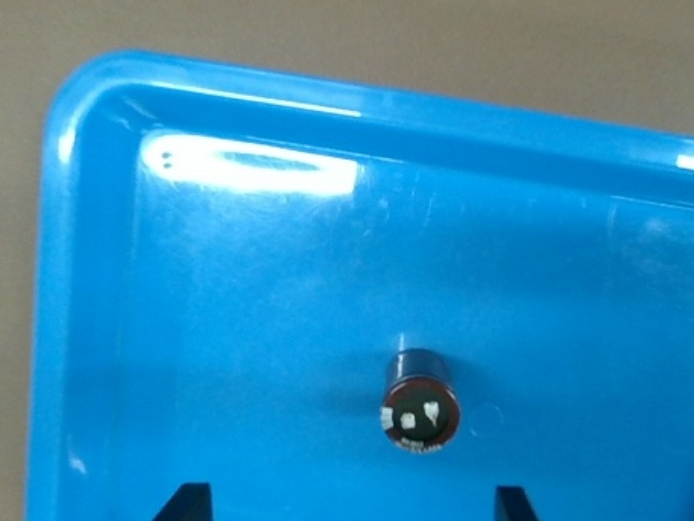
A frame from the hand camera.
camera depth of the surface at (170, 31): 26.4 cm
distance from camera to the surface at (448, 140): 23.1 cm
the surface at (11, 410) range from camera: 28.9 cm
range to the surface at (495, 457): 26.6 cm
